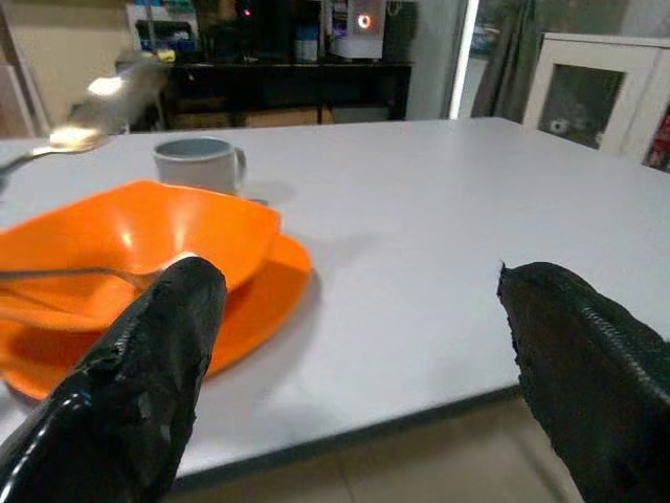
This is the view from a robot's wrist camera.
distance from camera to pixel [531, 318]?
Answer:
Looks like 9 cm.
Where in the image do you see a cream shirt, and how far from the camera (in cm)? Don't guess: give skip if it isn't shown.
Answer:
skip
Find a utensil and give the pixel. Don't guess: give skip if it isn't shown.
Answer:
[75, 271]
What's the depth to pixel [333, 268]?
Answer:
Close to 37 cm.
